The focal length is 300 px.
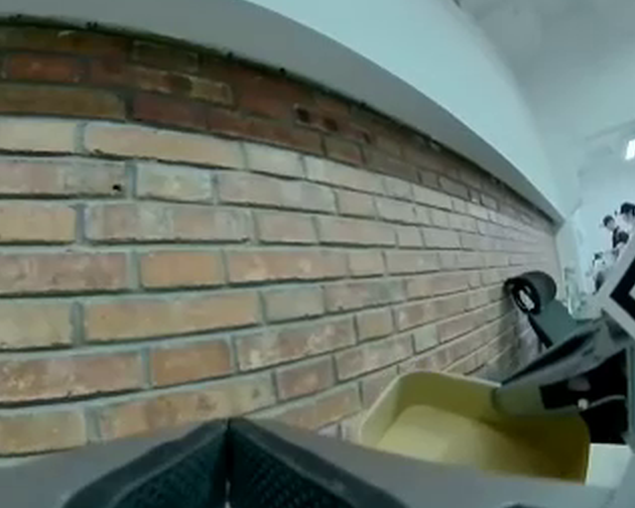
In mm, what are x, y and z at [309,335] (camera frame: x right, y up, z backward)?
(-9, -124, -461)

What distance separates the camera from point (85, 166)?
28.6 centimetres

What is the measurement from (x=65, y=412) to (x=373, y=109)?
0.81 m

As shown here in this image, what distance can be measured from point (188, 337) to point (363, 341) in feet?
1.05

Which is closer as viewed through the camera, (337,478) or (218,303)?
(337,478)

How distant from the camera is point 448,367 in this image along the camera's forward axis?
74.8 cm

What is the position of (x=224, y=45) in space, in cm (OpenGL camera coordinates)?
(-12.4, 33.0, -41.3)

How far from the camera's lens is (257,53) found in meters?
0.45

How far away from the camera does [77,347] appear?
0.795 feet

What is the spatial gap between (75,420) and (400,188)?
2.482 ft

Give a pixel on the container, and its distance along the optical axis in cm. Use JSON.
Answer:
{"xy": [464, 422], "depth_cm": 25.5}

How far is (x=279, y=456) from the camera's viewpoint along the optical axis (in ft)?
0.26

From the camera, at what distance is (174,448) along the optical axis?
7.3 centimetres

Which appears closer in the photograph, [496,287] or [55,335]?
[55,335]

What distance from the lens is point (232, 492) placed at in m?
0.09

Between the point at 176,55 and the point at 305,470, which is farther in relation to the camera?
the point at 176,55

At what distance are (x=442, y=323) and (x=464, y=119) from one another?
53.4 centimetres

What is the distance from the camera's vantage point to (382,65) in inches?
21.40
